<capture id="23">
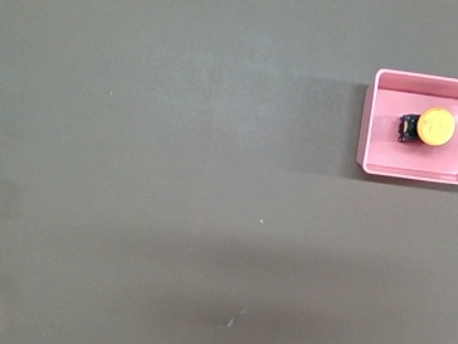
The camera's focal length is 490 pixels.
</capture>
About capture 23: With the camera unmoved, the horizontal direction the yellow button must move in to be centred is left.
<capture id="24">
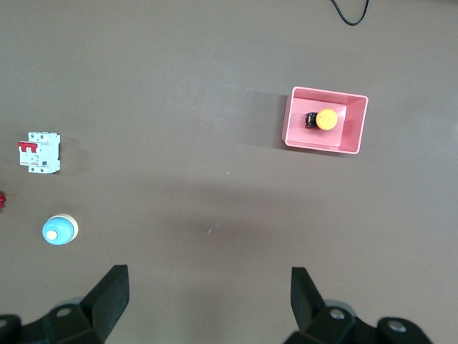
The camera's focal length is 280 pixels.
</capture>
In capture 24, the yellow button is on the right.
